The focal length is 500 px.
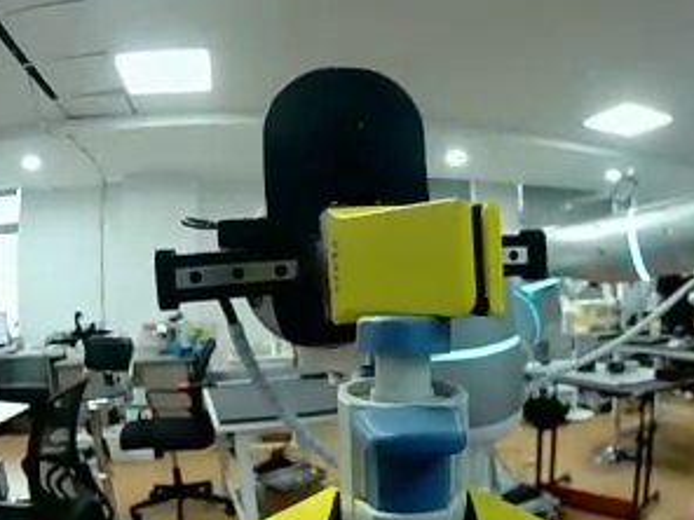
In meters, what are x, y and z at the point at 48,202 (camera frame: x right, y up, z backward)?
(-3.299, 0.694, -4.757)

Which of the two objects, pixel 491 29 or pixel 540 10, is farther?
pixel 491 29

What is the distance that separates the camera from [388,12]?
8.053 ft

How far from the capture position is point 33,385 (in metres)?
4.329

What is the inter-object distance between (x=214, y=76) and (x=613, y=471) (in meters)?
3.675

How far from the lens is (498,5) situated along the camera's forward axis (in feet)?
7.600

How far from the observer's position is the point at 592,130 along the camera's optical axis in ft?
14.185

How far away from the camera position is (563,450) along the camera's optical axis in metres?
3.192

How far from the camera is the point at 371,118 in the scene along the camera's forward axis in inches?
7.75

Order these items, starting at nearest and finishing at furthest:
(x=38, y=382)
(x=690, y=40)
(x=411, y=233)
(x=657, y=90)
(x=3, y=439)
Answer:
1. (x=411, y=233)
2. (x=690, y=40)
3. (x=657, y=90)
4. (x=3, y=439)
5. (x=38, y=382)

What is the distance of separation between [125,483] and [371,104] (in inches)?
130.52

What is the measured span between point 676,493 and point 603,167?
4.144 meters

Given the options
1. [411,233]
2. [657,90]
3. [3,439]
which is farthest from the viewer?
[3,439]

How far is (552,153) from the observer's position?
190.99 inches

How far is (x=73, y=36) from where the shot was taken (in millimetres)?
2259

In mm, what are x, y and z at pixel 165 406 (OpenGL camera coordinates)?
(-1160, -893, -2893)

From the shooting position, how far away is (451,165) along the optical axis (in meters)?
5.368

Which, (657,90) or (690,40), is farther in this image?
(657,90)

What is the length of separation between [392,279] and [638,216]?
605mm

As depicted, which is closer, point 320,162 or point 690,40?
point 320,162

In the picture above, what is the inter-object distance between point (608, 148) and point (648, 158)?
29.13 inches

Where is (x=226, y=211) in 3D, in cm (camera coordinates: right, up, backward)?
(-130.0, 52.6, -524.7)

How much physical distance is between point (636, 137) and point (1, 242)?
6.820 m
